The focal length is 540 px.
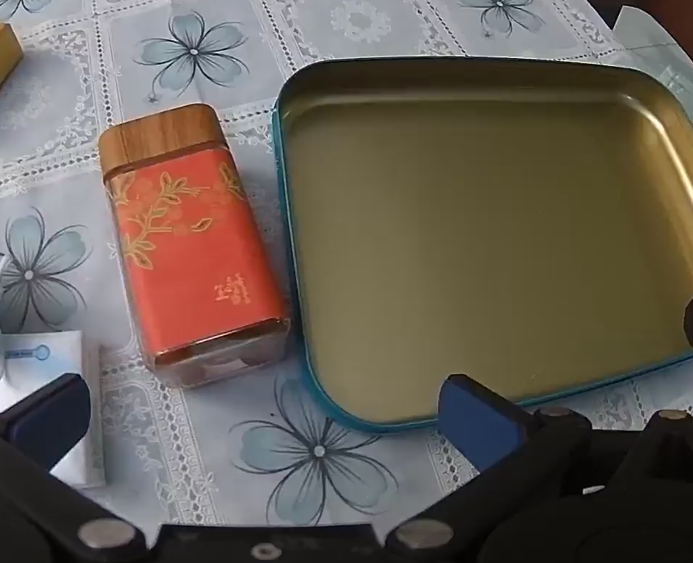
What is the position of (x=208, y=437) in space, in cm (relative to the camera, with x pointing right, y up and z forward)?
(-6.7, -7.8, 25.7)

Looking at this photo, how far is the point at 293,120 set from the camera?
32.4 centimetres

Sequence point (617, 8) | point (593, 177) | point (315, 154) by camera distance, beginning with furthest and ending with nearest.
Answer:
point (617, 8), point (593, 177), point (315, 154)

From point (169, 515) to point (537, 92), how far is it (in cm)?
35.6

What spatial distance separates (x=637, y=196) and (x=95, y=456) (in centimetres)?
37.6

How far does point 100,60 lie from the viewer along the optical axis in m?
0.332

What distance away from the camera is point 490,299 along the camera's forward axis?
0.303 meters

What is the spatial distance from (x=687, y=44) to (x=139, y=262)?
903 millimetres

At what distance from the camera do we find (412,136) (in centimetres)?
33.5

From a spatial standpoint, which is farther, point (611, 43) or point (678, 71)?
point (678, 71)

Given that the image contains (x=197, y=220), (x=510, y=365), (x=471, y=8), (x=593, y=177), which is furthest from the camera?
(x=471, y=8)

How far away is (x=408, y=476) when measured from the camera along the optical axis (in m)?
0.264

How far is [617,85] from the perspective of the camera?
14.37 inches

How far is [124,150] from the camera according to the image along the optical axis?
23.6cm

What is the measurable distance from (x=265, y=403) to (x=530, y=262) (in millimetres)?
174

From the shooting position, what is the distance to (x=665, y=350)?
30.5cm

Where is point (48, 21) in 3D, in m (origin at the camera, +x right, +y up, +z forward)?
(-0.228, 0.204, 0.342)

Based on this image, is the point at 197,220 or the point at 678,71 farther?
the point at 678,71

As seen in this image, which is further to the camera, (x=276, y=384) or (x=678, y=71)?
(x=678, y=71)

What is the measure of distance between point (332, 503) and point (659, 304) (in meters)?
0.240

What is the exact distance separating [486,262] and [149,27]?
0.941 ft

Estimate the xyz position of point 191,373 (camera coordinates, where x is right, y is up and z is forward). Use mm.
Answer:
(-68, -41, 233)

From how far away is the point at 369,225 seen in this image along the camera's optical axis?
1.012ft
